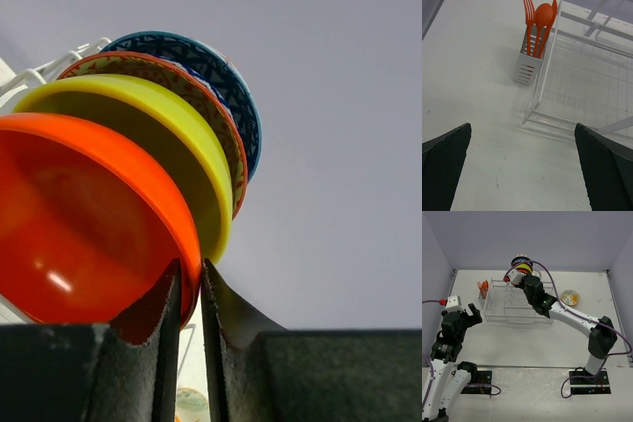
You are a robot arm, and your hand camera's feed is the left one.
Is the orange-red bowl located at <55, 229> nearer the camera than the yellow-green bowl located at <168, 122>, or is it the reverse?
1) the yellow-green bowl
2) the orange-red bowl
1
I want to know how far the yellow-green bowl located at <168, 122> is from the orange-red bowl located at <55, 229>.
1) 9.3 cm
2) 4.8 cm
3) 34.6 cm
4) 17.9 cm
1
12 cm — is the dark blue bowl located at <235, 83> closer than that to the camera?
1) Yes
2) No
2
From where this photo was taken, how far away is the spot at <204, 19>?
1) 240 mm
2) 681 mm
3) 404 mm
3
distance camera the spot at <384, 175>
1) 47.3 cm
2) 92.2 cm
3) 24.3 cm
1
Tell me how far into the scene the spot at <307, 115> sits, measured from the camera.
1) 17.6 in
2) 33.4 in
1
